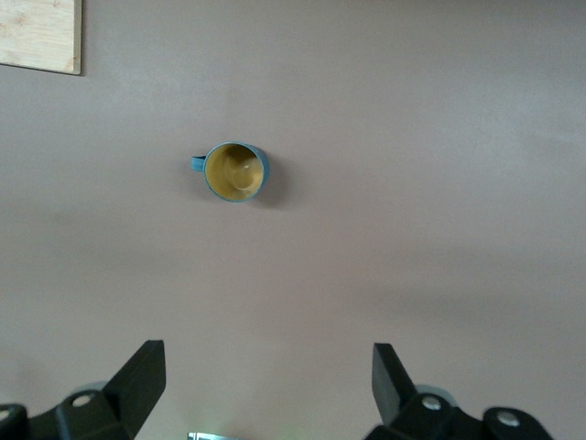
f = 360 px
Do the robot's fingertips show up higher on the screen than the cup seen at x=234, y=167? no
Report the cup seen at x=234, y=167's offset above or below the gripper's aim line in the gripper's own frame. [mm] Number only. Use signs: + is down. -99
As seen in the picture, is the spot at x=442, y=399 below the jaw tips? yes
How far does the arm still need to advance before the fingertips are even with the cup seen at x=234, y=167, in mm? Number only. 420
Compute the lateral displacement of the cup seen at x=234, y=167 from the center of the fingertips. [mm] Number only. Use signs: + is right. -82
